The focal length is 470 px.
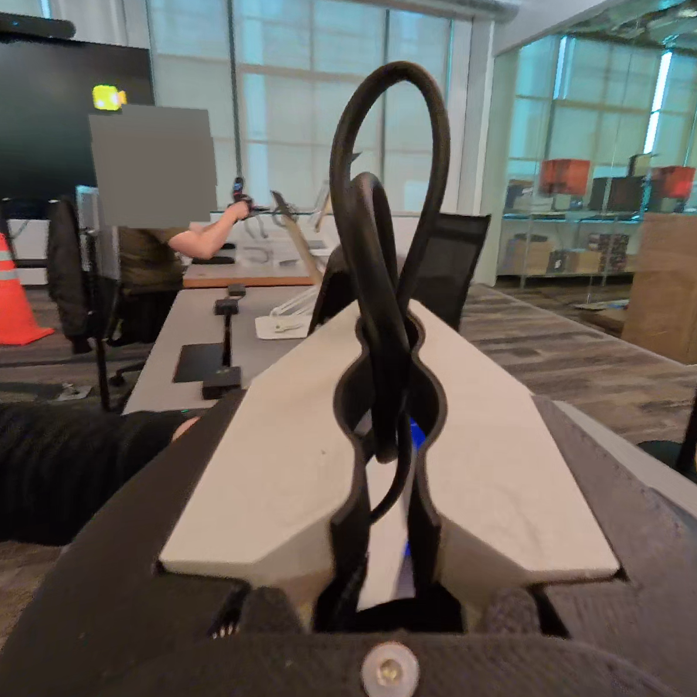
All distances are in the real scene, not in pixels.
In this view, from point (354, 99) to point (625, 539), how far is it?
107mm

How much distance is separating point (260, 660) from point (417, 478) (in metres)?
0.035

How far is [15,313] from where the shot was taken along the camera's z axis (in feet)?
10.965

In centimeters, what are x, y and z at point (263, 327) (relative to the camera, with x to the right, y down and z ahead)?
(-22.6, -5.8, 135.0)

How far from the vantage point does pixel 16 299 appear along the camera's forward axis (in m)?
3.349

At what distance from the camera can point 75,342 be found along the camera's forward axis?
2010 millimetres

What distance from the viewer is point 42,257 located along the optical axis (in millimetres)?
3808

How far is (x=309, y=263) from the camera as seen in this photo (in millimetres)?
1179

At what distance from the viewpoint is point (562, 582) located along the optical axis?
0.060 meters

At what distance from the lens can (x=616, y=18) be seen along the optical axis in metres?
4.155

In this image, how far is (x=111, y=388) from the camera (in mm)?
2612

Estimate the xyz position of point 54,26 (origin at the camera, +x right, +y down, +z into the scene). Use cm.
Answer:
(-174.3, -194.5, 303.5)

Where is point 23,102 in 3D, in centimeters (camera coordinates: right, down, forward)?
(-201.8, -154.9, 318.5)

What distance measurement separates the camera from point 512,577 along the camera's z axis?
6.2cm
